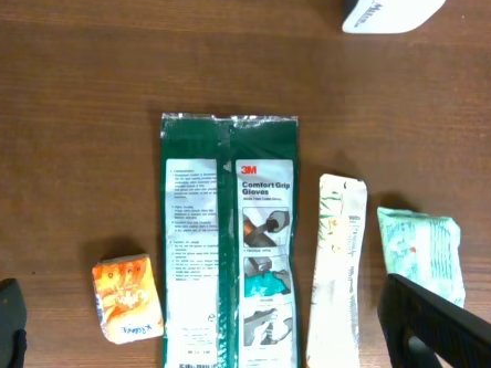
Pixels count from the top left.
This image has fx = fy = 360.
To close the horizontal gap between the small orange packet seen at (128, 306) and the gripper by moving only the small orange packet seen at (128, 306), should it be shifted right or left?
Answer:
Right.
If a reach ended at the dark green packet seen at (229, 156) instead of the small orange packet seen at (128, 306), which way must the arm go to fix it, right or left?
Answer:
Left.
